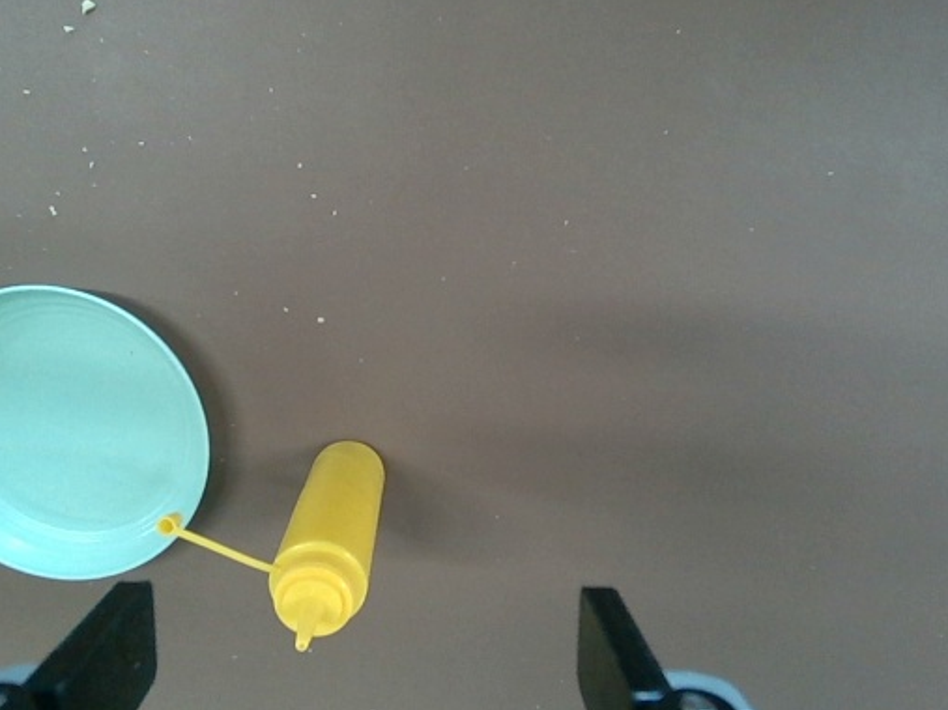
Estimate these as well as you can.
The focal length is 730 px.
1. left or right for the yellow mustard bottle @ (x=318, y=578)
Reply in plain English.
With respect to the fingers, the yellow mustard bottle @ (x=318, y=578) is located on the left.
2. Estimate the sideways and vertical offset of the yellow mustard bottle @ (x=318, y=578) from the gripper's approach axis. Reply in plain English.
In the end effector's frame, pointing the fingers straight at the yellow mustard bottle @ (x=318, y=578) calls for a shift of 3.6 cm left and 7.2 cm down.
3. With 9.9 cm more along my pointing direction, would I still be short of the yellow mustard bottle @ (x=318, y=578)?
Yes
